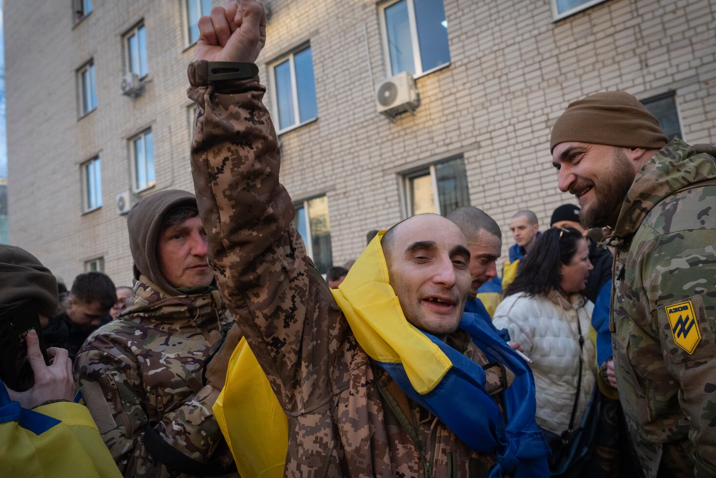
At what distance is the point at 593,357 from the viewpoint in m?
2.96

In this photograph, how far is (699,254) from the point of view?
1.53 metres

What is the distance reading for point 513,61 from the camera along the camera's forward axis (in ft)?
19.9

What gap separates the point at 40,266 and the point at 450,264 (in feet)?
4.88

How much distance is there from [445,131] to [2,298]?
19.4 feet

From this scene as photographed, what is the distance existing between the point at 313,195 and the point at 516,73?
3687mm

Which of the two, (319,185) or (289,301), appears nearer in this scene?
(289,301)

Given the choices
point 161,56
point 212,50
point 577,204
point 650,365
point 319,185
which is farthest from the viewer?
point 161,56

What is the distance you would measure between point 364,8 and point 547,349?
6.30 m

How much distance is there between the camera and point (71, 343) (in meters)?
3.57

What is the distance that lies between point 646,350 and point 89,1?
15471 millimetres

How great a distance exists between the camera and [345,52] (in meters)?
7.62

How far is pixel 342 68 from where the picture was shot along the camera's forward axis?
7.66m

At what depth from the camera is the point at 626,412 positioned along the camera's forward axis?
2.00 meters

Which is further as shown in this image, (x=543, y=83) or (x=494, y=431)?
(x=543, y=83)

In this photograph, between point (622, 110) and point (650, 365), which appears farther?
point (622, 110)

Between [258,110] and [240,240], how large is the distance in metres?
0.37

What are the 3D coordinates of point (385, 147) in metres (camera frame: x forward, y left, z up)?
(7.19, -0.42, 1.38)

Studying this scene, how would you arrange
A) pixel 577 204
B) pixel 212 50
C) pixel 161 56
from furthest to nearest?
pixel 161 56 → pixel 577 204 → pixel 212 50

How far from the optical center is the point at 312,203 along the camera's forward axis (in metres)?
8.20

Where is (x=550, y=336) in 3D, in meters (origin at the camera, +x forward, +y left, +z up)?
(2.90, -1.19, -0.60)

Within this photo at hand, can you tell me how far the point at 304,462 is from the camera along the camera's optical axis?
144 centimetres

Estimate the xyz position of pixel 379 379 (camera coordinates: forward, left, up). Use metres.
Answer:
(1.62, -0.07, -0.48)
